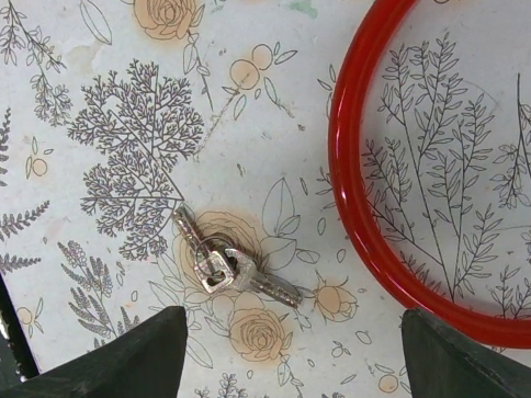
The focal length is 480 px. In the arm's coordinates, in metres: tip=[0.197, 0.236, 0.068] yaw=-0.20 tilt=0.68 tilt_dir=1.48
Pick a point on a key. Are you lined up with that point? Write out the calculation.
Key: at (251, 281)
Going straight down, the gripper lands at: (308, 272)
Error right in the image ~ -0.025 m
Error up in the image ~ -0.003 m
Image right, in the arm's axes = (cos(yaw), sin(yaw)) = (cos(-0.20), sin(-0.20)) = (0.980, -0.199)
Image up, in the arm's axes = (-sin(yaw), cos(yaw)) = (0.199, 0.980)
Move = error right * image right + error up * image up = -0.025 * (0.980, -0.199) + (-0.003) * (0.199, 0.980) = (-0.025, 0.002) m
Goal = tip + move = (0.197, 0.236) + (-0.025, 0.002) = (0.172, 0.238) m
Distance to move = sqrt((-0.025)**2 + 0.002**2) = 0.025 m
Lined up (within 0.02 m)? 0.025 >= 0.02, so no
